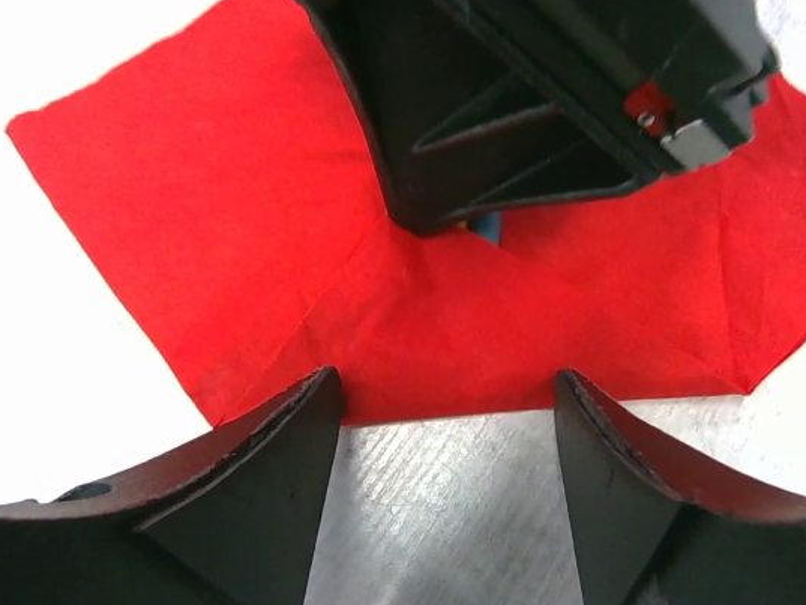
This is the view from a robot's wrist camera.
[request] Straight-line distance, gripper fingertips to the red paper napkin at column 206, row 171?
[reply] 10.0 centimeters
